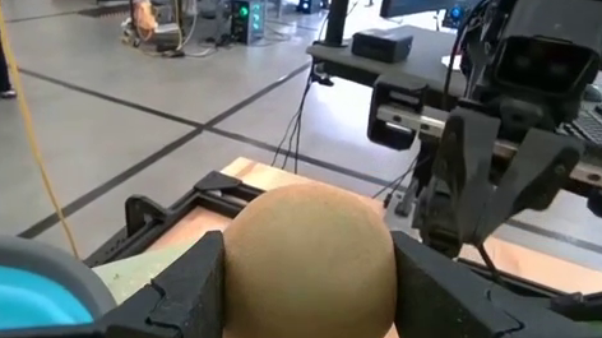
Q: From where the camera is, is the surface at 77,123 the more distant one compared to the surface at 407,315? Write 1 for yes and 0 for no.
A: 1
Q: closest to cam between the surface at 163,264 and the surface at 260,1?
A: The surface at 163,264
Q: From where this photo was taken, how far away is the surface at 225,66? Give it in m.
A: About 4.04 m
